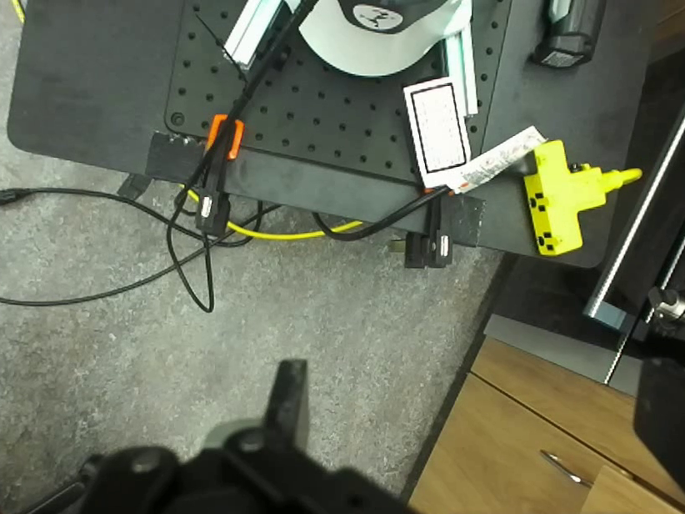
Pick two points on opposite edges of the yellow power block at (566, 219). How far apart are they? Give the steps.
Real size ~ 9.5 cm
Opposite edges: (554, 254), (587, 164)
Size in the image = sqrt((587 - 554)**2 + (254 - 164)**2) = 96 px
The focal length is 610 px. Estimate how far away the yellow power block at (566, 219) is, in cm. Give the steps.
Depth = focal length * real size / size in the image = 610 * 9.5 / 96 = 60.4 cm
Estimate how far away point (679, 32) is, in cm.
88.5
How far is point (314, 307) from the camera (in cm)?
137.8
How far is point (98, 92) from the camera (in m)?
0.588
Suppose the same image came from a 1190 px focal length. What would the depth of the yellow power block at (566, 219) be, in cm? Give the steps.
Depth = focal length * real size / size in the image = 1190 * 9.5 / 96 = 117.8 cm
